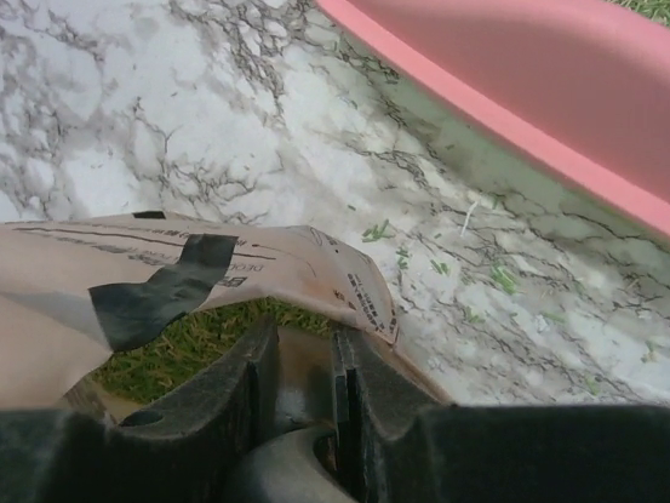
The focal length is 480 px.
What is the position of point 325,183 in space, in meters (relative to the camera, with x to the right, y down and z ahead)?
(-0.007, -0.049, 0.346)

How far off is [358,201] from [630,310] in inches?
7.09

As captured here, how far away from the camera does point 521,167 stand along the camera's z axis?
0.31m

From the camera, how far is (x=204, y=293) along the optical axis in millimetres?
131

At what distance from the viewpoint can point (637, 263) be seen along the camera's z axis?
280mm

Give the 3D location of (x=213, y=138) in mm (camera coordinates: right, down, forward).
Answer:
(-97, -89, 380)

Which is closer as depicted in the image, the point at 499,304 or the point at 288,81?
the point at 499,304

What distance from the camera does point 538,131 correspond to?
0.754ft

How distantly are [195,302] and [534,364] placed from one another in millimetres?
226

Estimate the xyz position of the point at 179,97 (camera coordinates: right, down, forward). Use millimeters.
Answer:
(-130, -128, 399)

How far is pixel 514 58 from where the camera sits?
208mm

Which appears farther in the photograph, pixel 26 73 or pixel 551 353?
pixel 26 73

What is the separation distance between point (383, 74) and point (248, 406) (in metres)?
0.30

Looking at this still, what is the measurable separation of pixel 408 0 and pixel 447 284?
16.4cm

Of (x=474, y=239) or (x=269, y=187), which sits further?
(x=269, y=187)

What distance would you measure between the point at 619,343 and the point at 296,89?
11.03 inches

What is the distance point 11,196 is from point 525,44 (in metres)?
0.44

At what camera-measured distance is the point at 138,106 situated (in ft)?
1.34

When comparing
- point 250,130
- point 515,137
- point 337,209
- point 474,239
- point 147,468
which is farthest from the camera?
point 250,130

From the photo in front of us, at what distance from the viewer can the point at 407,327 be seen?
0.31m

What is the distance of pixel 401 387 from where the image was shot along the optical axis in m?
0.09

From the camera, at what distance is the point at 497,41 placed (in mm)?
207

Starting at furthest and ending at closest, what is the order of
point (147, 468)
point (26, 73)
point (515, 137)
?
point (26, 73)
point (515, 137)
point (147, 468)
